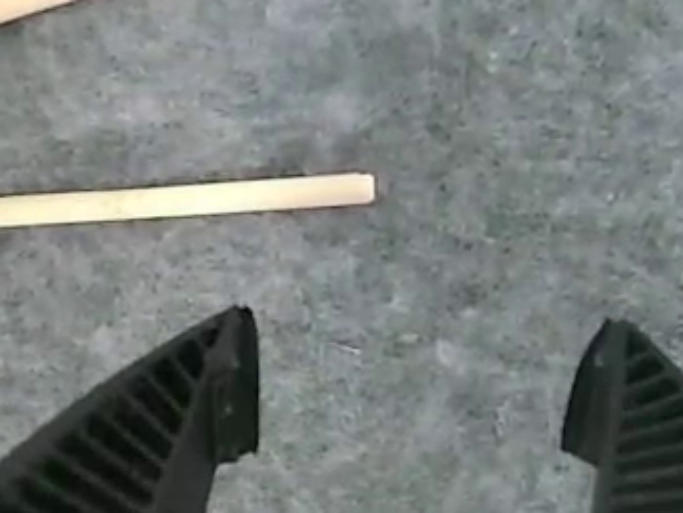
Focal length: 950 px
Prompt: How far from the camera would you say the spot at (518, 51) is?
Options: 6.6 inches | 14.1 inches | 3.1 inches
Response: 6.6 inches

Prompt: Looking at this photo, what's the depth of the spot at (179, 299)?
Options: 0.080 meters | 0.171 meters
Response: 0.171 meters

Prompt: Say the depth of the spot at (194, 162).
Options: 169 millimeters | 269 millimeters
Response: 169 millimeters

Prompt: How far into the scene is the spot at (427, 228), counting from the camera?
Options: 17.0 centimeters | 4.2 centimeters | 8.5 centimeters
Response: 17.0 centimeters

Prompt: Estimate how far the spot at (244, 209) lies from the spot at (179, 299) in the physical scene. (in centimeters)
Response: 2.0 centimeters

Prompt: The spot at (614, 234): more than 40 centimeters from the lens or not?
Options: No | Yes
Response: No

